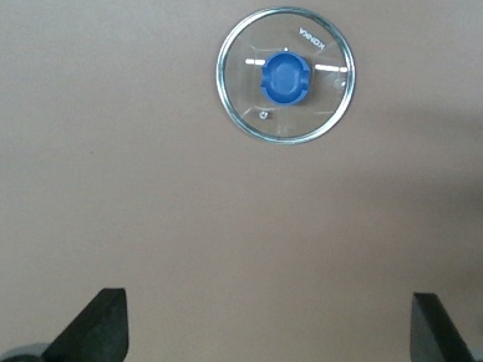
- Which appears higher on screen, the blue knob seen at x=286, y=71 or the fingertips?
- the blue knob seen at x=286, y=71
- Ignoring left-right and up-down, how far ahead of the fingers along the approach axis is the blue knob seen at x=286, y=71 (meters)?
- 0.394 meters
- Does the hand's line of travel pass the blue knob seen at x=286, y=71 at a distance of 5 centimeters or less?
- no
